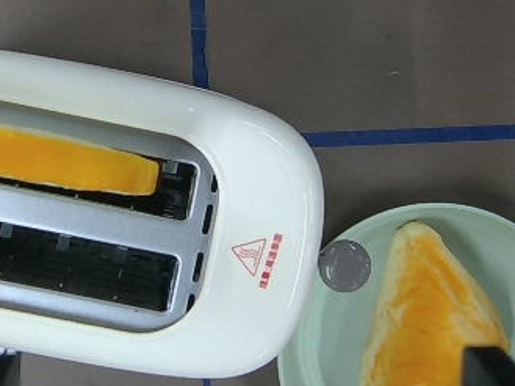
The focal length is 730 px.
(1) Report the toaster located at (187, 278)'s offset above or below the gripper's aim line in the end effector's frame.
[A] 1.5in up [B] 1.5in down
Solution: B
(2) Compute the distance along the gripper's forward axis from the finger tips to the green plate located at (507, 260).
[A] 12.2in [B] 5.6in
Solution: A
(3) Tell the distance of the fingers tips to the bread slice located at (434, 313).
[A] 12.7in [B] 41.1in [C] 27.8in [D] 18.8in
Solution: A
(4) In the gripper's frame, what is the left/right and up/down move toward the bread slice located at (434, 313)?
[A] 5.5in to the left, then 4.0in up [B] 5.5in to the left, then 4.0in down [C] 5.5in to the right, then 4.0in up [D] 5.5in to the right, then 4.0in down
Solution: D
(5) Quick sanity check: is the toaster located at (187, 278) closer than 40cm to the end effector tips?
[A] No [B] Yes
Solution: B
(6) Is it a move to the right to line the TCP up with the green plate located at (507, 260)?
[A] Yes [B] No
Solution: A
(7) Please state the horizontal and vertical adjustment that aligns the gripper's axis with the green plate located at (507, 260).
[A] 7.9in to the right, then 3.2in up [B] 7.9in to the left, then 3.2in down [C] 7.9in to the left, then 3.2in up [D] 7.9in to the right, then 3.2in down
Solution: D
